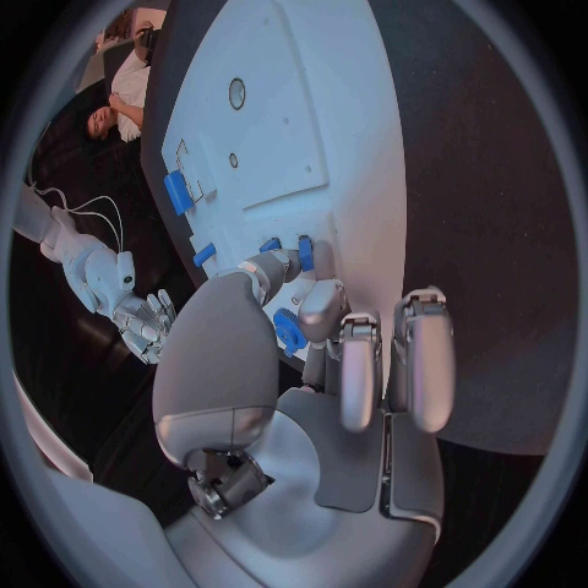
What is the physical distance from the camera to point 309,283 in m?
0.17

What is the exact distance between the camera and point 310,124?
0.275ft

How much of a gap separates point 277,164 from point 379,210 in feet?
0.26

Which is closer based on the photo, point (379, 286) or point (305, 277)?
point (379, 286)

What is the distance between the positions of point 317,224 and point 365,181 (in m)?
0.04

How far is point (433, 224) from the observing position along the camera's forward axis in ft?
0.25

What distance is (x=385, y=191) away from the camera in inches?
3.39

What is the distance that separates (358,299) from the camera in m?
0.14

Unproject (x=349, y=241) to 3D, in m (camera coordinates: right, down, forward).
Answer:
(0.041, -0.032, 0.121)

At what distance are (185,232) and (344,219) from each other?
1.331ft

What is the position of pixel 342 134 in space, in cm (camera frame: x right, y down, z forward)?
(2.9, -7.8, 8.1)

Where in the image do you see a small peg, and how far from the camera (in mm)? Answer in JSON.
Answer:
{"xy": [305, 252], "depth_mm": 127}

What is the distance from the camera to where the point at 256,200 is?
144 millimetres

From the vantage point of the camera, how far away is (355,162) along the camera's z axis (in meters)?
0.09

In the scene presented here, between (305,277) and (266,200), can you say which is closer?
(266,200)

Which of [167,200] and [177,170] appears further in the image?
[167,200]

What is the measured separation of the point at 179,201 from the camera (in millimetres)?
216
